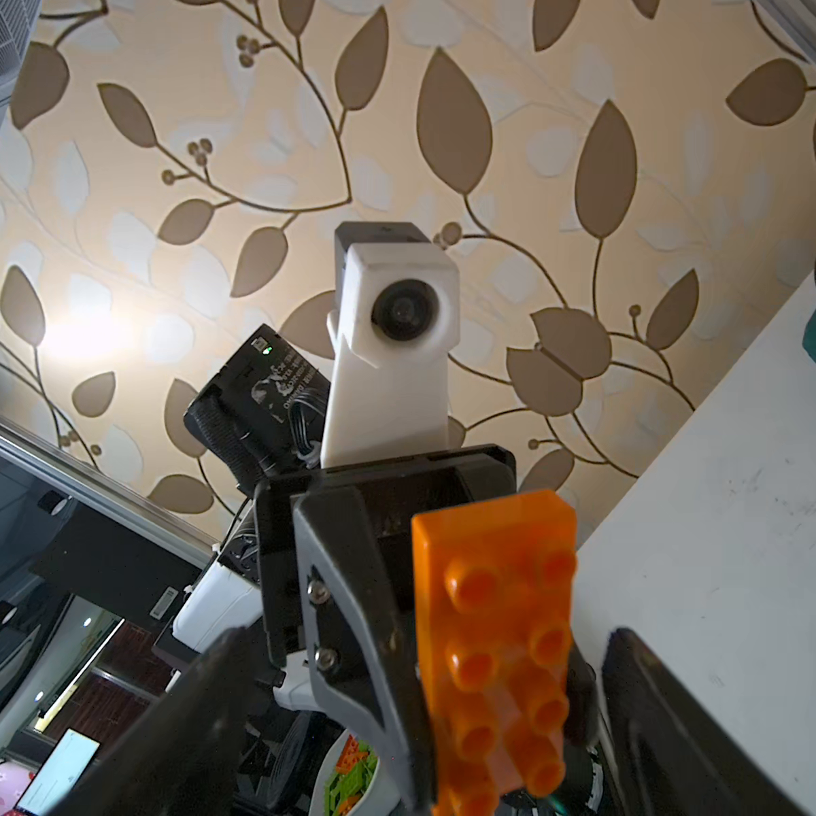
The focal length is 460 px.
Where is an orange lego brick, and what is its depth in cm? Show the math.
Pixel: (492, 551)
Edges: (419, 657), (568, 651)
Apparent size = sqrt((568 - 419)^2 + (657 - 651)^2) = 149 px
True size: about 3.2 cm
Distance = focal length * true size / apparent size = 460 * 3.2 / 149 = 9.9 cm
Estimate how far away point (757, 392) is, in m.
0.549
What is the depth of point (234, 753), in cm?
8.9
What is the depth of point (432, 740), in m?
0.104
